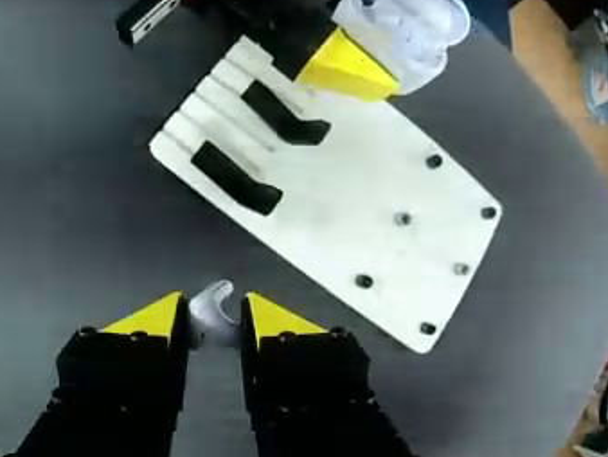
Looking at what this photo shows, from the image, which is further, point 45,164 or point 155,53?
point 155,53

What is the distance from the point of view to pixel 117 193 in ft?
0.864

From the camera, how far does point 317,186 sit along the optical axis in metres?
0.299

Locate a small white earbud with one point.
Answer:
(211, 310)

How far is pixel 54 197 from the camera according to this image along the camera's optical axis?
9.81 inches

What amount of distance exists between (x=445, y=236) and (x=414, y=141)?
0.089 metres

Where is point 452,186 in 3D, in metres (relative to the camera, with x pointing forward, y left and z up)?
(0.334, -0.138, 0.034)

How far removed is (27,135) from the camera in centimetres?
24.3

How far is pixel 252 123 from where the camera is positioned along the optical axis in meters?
0.286

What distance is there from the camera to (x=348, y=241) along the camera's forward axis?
304mm

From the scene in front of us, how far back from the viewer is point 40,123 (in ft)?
0.807

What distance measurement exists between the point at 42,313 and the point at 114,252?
0.082 m

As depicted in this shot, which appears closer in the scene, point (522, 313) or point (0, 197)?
point (0, 197)

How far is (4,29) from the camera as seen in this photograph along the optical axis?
0.763 feet

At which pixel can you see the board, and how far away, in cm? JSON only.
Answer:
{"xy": [375, 213], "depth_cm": 31.1}

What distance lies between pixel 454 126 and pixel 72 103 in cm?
34.8

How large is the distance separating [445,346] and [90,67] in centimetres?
40.3

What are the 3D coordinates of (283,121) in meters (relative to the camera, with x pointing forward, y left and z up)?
(0.273, 0.014, 0.078)

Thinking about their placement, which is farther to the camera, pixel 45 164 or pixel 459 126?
pixel 459 126

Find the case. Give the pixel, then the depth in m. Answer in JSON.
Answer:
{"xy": [403, 15], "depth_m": 0.134}
